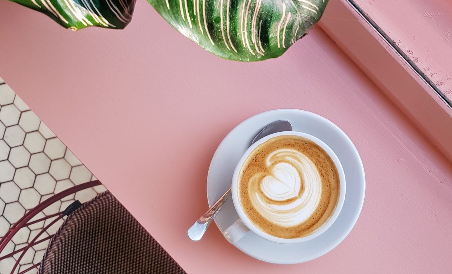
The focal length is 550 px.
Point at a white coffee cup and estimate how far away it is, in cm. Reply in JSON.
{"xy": [248, 223], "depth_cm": 48.3}
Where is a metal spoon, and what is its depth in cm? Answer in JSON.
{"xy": [216, 206], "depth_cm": 51.1}
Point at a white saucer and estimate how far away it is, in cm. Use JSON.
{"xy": [237, 151], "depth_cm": 52.4}
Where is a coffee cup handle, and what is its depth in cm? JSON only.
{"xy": [235, 231], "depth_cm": 49.8}
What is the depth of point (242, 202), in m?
0.492
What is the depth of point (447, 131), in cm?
51.0
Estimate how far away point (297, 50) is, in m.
0.549
